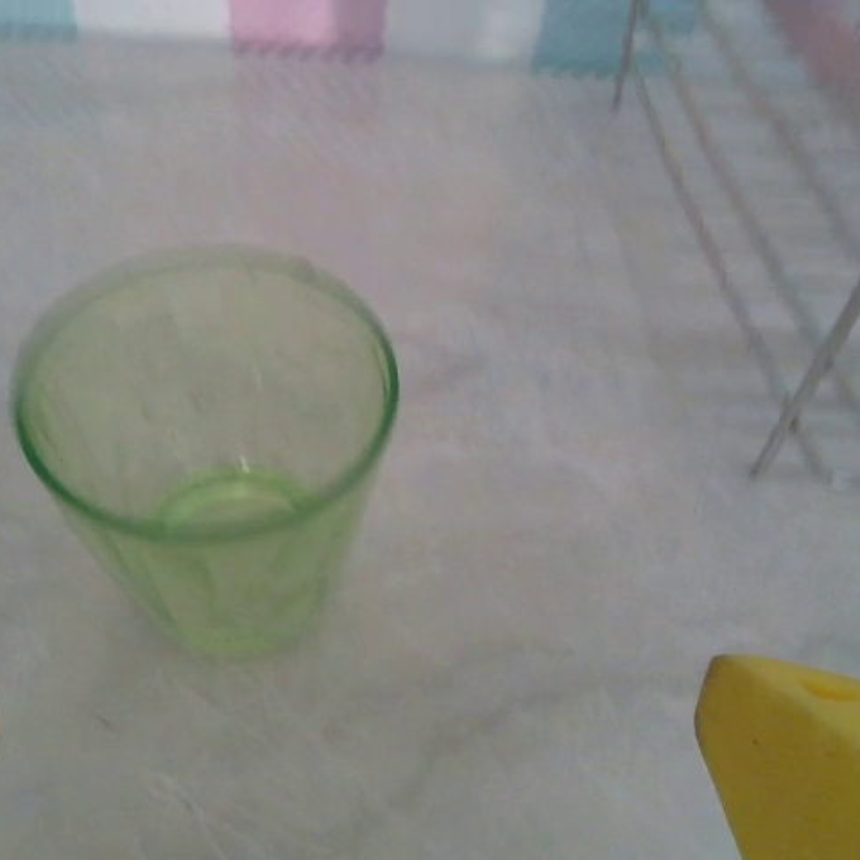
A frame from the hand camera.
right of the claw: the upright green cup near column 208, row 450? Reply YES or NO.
NO
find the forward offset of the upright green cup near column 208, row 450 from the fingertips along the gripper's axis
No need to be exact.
0.12 metres
